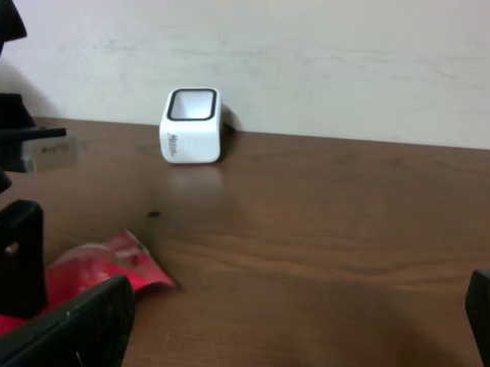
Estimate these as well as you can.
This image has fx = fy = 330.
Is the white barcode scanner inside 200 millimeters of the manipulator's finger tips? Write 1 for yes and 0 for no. 0
